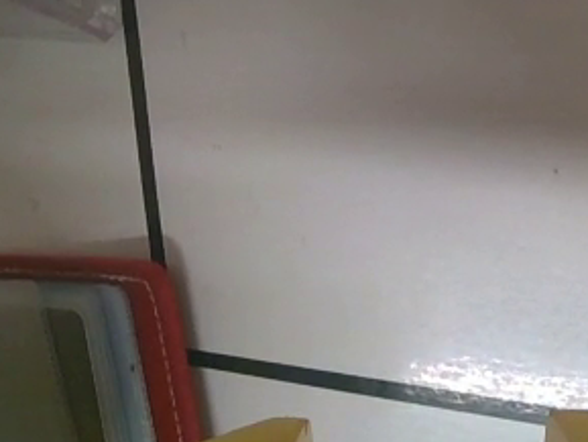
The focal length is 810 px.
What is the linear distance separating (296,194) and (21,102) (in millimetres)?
74

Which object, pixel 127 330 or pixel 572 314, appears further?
pixel 127 330

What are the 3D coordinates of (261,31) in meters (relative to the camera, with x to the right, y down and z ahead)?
(-0.006, -0.036, 0.154)

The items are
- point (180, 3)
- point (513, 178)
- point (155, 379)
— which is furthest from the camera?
point (155, 379)

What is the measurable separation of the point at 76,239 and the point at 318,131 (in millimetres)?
72

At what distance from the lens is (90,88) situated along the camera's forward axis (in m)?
0.180

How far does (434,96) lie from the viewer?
0.454 feet

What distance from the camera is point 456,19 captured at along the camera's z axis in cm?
13.3

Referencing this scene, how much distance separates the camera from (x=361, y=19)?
5.59 inches

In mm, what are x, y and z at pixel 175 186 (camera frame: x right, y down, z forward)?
(-24, -8, 175)

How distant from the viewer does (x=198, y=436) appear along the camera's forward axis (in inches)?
7.32

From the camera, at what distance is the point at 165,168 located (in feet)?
0.574

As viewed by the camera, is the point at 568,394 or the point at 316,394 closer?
the point at 568,394

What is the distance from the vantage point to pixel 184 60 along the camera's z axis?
165mm

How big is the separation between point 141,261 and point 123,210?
0.039 feet

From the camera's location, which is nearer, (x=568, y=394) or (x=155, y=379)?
(x=568, y=394)

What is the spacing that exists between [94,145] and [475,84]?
90 millimetres

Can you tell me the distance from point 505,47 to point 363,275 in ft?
0.171

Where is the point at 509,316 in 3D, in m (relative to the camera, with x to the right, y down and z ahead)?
(0.039, 0.017, 0.142)

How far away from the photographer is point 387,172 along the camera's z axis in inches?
5.80

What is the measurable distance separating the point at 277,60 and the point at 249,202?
0.030 m

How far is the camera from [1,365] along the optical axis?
20.6 centimetres

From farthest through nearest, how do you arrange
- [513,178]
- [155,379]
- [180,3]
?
1. [155,379]
2. [180,3]
3. [513,178]
